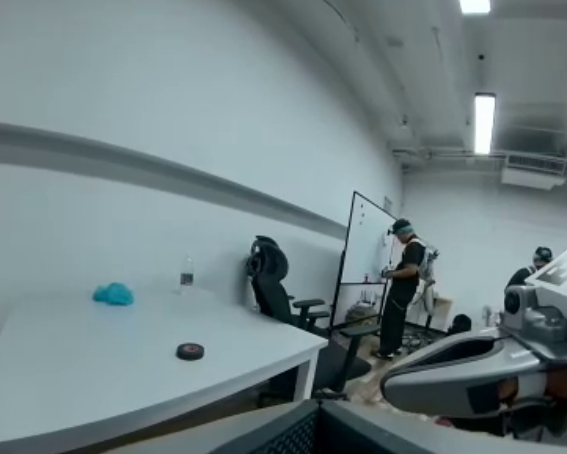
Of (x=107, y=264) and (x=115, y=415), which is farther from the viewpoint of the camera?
(x=107, y=264)

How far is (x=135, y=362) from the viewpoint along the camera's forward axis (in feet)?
1.59

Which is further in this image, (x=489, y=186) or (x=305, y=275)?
(x=489, y=186)

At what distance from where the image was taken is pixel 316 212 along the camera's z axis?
2.38 metres

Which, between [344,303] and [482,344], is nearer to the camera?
[482,344]

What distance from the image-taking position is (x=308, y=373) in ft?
2.51

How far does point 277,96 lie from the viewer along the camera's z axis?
1952 millimetres

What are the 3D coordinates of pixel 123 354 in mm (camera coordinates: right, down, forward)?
(-432, 302, 508)

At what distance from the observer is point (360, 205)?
2.26 m

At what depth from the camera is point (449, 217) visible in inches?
149.52

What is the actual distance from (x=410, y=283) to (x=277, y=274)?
2.01 m

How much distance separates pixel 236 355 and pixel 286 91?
6.858 ft

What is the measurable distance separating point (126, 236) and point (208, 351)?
0.99 metres

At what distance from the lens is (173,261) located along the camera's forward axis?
1477 millimetres

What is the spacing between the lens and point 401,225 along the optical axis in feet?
8.46

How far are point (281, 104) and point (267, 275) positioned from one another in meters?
1.58

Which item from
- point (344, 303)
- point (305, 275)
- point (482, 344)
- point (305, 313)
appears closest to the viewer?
point (482, 344)

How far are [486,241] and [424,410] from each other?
4680 mm

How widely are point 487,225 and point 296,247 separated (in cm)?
356.9

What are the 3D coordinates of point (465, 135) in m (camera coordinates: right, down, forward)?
(2.629, -1.532, 3.004)

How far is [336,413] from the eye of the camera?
0.245ft

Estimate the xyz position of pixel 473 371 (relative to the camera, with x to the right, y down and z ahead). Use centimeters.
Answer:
(10.5, 7.5, 8.9)

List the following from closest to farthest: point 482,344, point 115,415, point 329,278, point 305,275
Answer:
point 482,344
point 115,415
point 305,275
point 329,278
